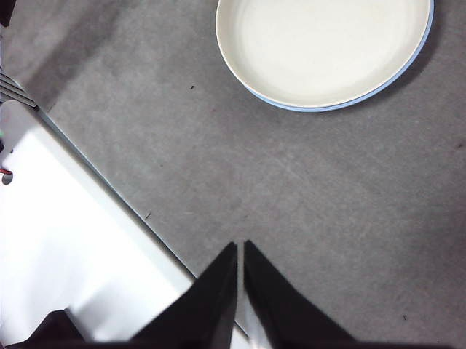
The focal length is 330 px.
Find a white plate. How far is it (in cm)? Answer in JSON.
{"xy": [306, 54], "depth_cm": 34.2}
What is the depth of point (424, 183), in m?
0.287
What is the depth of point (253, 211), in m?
0.330
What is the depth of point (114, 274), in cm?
35.9
